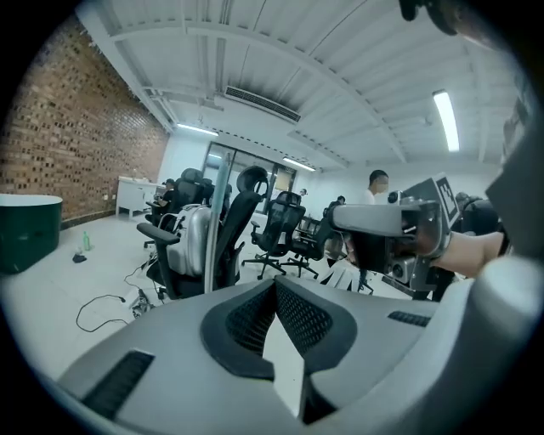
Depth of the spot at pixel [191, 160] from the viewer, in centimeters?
It's roughly 344.8 cm from the lens.
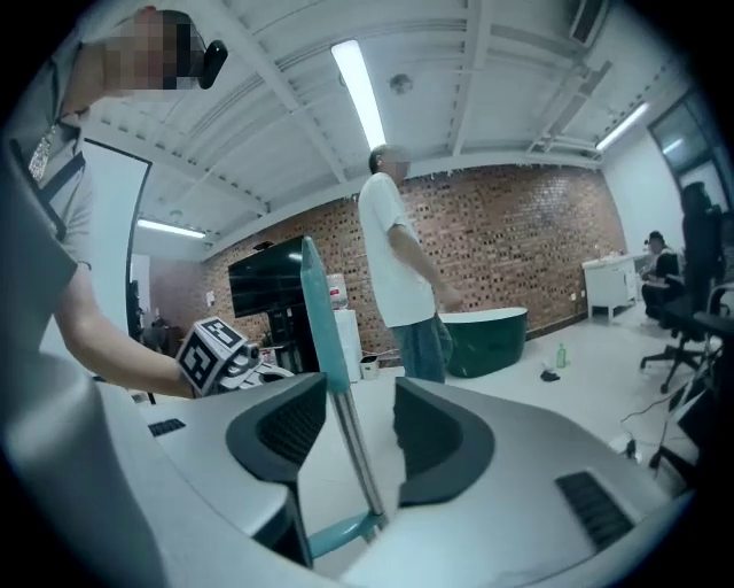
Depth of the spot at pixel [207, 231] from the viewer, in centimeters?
It's roughly 275.8 cm from the lens.
